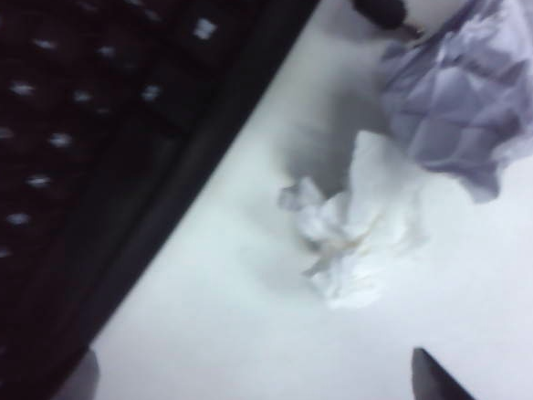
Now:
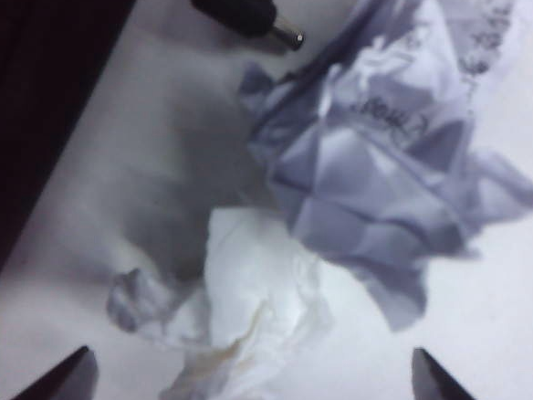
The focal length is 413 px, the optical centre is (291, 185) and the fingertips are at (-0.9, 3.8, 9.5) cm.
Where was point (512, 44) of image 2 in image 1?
out of view
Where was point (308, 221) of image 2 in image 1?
[422, 137]
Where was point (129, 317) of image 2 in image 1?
[295, 204]
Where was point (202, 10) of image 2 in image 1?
[359, 11]
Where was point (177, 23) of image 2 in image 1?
[339, 24]
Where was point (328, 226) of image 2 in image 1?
[435, 137]
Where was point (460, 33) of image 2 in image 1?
out of view
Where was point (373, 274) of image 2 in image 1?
[464, 174]
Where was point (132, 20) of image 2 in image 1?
[312, 20]
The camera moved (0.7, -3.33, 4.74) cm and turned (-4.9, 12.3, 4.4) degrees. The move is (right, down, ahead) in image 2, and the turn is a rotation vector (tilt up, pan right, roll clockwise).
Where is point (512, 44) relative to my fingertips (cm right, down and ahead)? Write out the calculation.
Match in image 1: out of view, so can't triangulate
Depth by eye ~ 7.9 cm
Right of the camera = (x - centre x) * depth / focal length = (512 - 291) * 7.9 / 413 = 4.2 cm
Down from the camera = (y - centre y) * depth / focal length = (44 - 185) * 7.9 / 413 = -2.7 cm
Offset = (right, down, depth) - fingertips = (4.2, -2.7, 7.9) - (-0.9, 3.8, 9.5) = (5.1, -6.5, -1.6) cm
Would the fingertips close on that exact spot? no
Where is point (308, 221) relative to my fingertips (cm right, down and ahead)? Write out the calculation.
Match in image 1: (422, 137)
Lens distortion: small
Corrected for the turn = (422, 137) rotated by (4.9, -12.3, -4.4) degrees = (325, 97)
Disparity in y = 97 - 221 = -124 px
Pixels from centre = 97 - 185 = -88 px
Depth = (focal length * move down - pixels from centre * move ahead) / disparity = (413 * (-3.33) - (-88) * 4.74) / (-124) = (-1375.29 - (-417.12)) / (-124) = -958.17 / (-124) = 7.7 cm
Right of the camera = (x - centre x) * depth / focal length = (308 - 291) * 7.7 / 413 = 0.3 cm
Down from the camera = (y - centre y) * depth / focal length = (221 - 185) * 7.7 / 413 = 0.7 cm
Offset = (right, down, depth) - fingertips = (0.3, 0.7, 7.7) - (-0.9, 3.8, 9.5) = (1.2, -3.1, -1.8) cm
Would the fingertips close on that exact spot? no
